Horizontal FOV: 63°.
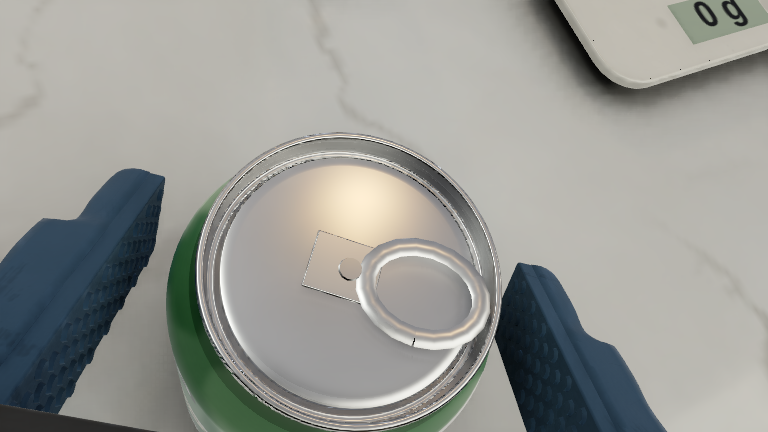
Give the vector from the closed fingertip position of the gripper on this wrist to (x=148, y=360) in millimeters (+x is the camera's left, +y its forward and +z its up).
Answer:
(66, 52, -37)

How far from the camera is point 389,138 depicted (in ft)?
0.852

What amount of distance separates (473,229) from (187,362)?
0.191ft

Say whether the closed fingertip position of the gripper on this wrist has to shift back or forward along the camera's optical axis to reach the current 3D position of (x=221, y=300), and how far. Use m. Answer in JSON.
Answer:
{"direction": "back", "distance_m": 0.046}

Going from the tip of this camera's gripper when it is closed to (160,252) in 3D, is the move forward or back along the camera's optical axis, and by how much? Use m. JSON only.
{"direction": "forward", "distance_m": 0.066}

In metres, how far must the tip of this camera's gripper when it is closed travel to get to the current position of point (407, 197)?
0.036

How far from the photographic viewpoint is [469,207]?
12.2cm

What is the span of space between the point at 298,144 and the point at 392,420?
5.2cm

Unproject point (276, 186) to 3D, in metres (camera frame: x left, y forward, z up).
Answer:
(0.020, 0.116, 0.005)

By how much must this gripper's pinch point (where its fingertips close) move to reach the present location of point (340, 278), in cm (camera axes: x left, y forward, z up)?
(-0.3, -4.1, -0.1)

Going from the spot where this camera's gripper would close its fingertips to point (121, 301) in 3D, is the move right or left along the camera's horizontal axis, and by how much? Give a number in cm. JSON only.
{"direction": "left", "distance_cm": 4.1}

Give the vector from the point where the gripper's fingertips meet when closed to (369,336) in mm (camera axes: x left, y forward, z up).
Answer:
(-8, -43, -11)

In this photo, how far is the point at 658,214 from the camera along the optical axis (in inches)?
11.02

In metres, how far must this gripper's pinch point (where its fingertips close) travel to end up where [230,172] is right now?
0.100

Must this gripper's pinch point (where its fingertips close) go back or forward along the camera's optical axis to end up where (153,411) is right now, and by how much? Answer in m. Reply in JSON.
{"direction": "forward", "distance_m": 0.046}

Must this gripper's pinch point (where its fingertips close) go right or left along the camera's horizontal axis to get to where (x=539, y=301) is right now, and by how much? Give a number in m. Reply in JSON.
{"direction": "right", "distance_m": 0.045}

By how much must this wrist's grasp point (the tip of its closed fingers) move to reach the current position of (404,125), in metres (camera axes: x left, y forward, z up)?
(-0.019, 0.112, 0.048)

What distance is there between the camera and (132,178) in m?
0.133

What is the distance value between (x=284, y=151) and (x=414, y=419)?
0.174 ft

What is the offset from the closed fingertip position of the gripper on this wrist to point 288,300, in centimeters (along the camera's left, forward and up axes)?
(0.6, -4.4, -0.5)
